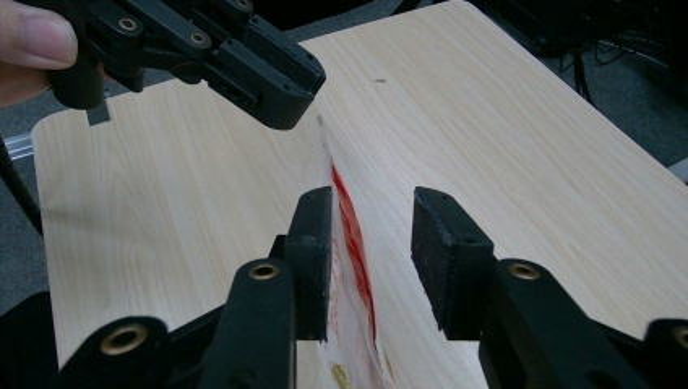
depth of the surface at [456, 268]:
75 mm
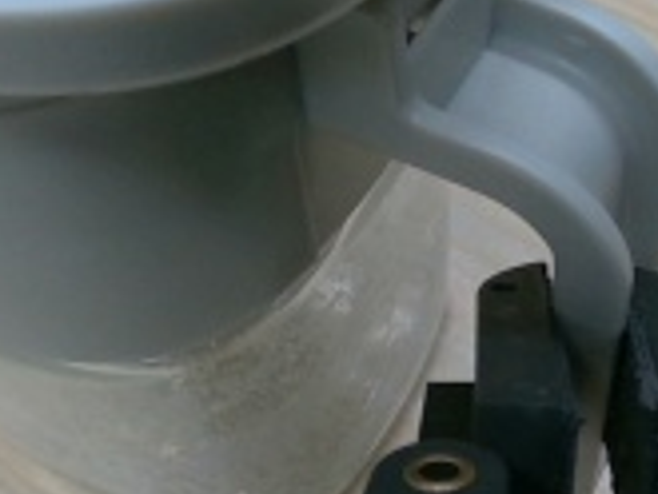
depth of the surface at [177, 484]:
136 mm
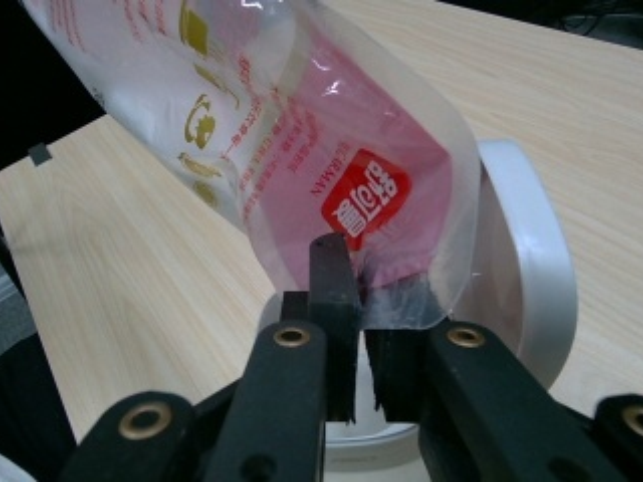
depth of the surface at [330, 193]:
107 mm
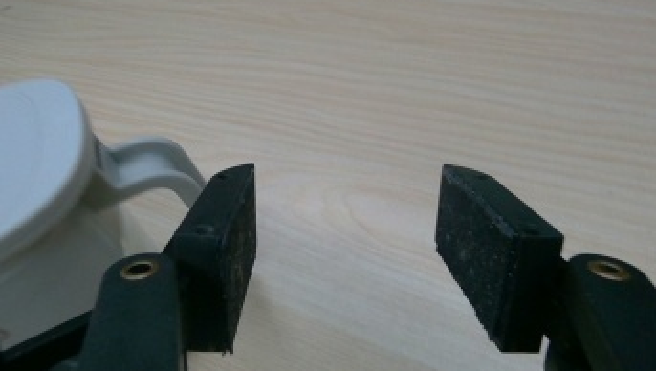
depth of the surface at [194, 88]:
314 mm
